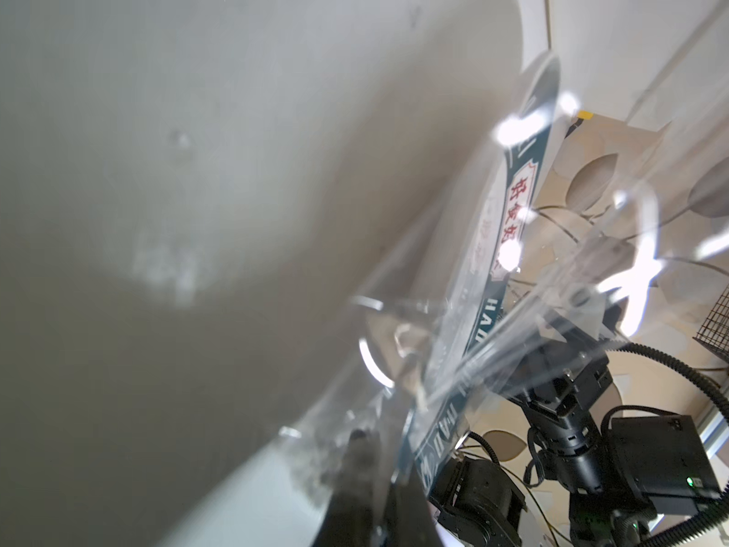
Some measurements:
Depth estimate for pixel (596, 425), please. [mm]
That's 281 mm.

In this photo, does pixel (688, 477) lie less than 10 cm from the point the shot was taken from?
nope

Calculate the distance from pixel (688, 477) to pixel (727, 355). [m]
About 0.398 m apart.

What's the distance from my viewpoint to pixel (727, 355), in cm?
I'd say 46.2 cm.

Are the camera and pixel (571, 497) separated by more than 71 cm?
nope

